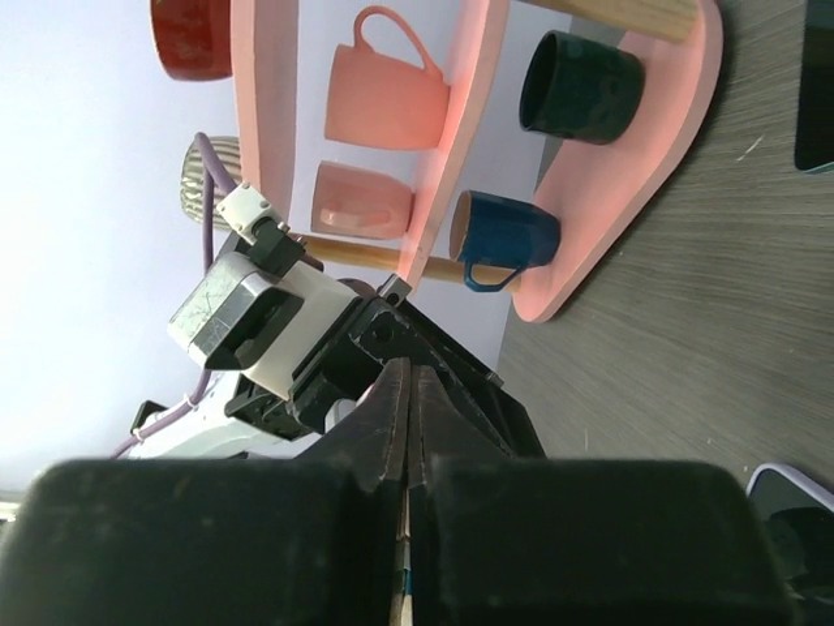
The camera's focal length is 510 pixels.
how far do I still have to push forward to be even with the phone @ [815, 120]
roughly 7.6 inches

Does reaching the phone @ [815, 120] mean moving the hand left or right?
right

